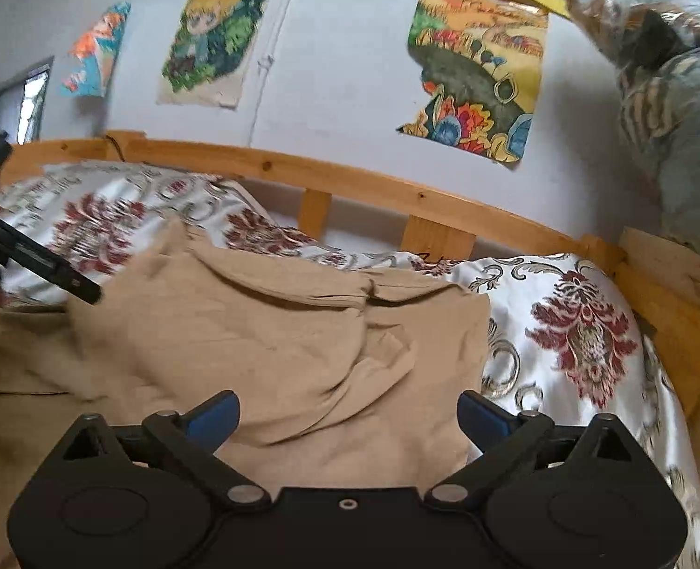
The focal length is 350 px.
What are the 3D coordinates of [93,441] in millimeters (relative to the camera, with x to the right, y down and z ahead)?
(-66, 38, 64)

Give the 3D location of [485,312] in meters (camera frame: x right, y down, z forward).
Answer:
(0.155, 0.031, 0.374)

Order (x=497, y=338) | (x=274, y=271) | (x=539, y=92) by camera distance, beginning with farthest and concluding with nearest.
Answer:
1. (x=539, y=92)
2. (x=274, y=271)
3. (x=497, y=338)

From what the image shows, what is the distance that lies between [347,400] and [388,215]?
1.318 ft

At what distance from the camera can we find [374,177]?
57.0 cm

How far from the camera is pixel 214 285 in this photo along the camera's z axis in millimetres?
382

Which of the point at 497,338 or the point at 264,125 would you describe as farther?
the point at 264,125

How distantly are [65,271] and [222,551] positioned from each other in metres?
0.264

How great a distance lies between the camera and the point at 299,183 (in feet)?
1.974

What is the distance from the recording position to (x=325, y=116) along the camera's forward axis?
0.627 m

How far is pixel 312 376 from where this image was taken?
0.278 meters

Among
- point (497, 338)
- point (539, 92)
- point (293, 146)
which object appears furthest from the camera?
point (293, 146)

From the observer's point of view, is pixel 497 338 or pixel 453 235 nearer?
pixel 497 338

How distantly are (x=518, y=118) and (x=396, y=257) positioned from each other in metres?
0.357

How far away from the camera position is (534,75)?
50.1 cm

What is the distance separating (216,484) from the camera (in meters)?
0.054

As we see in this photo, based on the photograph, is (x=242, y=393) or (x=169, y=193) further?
(x=169, y=193)

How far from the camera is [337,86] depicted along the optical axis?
605mm

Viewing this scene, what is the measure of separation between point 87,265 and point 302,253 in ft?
1.118

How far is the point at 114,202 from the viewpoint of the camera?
0.471 meters

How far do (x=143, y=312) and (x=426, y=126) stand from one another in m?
0.550

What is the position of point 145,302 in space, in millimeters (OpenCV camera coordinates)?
(-226, 16, 336)

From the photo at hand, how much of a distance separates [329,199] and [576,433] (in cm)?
57.1
